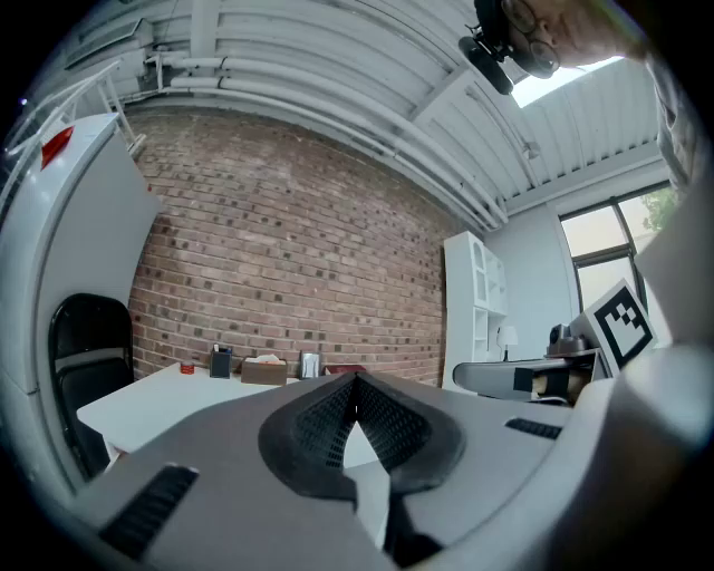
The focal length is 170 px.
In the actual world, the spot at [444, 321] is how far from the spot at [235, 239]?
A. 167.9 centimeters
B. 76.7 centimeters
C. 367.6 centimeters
A. 167.9 centimeters
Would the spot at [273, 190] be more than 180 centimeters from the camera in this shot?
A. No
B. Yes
A. No
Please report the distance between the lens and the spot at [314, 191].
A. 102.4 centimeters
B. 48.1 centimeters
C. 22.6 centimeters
A. 102.4 centimeters
